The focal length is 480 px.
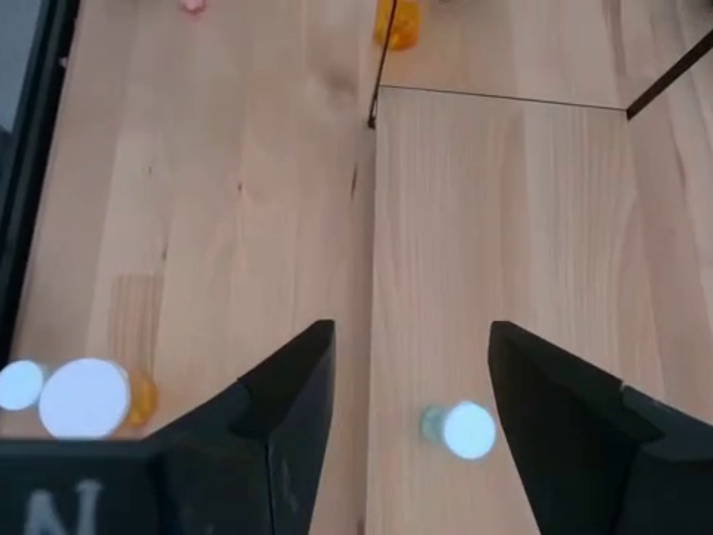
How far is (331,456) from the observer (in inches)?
12.98

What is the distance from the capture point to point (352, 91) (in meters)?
0.409

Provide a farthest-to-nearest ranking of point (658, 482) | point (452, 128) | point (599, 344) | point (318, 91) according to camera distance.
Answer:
point (318, 91), point (452, 128), point (599, 344), point (658, 482)

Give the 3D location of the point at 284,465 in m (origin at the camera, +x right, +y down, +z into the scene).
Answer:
(-0.010, 0.027, 0.066)

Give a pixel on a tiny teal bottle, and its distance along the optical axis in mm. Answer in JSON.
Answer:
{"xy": [461, 428], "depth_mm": 238}

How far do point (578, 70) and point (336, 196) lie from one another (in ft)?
0.848

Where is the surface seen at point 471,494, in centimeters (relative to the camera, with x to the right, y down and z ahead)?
(6.9, 13.5, 28.8)

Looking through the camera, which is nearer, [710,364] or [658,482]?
[658,482]

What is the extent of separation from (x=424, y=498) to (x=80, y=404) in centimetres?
20.0

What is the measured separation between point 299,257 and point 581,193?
21.3 cm

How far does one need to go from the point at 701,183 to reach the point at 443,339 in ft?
0.964

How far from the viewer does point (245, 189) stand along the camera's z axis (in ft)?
1.237

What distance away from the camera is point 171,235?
36.2 centimetres

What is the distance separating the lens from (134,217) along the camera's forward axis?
364 mm

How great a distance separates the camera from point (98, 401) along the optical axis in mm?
265

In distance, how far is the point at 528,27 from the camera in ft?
1.461

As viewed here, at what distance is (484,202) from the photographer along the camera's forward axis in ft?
1.120
